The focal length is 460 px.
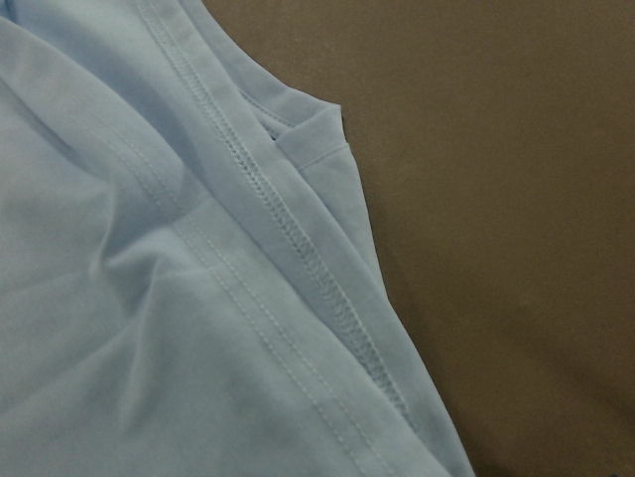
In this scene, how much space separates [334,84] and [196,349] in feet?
0.400

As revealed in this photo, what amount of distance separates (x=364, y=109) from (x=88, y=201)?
0.410ft

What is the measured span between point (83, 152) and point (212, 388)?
0.393 feet

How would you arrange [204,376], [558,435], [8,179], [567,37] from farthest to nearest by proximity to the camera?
1. [8,179]
2. [567,37]
3. [204,376]
4. [558,435]

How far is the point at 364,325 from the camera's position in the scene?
161 mm

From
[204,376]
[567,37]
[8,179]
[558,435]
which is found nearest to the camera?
[558,435]

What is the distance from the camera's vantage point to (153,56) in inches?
8.63

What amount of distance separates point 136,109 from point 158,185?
43mm

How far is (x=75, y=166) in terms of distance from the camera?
20.6 centimetres

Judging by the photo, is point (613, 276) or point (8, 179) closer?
point (613, 276)

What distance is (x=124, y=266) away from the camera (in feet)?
0.608

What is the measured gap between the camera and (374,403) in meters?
0.152

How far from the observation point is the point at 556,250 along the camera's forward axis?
0.160 metres

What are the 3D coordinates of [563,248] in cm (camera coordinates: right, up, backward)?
(8.5, -0.4, -16.0)

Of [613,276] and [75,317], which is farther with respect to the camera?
[75,317]

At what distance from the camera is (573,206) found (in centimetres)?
16.4

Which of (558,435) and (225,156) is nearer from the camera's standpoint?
(558,435)

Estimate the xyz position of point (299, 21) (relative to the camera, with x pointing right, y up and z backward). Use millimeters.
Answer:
(-9, 99, -212)

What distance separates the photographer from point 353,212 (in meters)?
0.176

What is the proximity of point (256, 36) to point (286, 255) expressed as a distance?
0.357 ft

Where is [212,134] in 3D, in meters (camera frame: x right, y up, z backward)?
(-0.046, 0.044, -0.198)

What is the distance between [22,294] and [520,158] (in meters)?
0.206

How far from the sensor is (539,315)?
0.505 ft
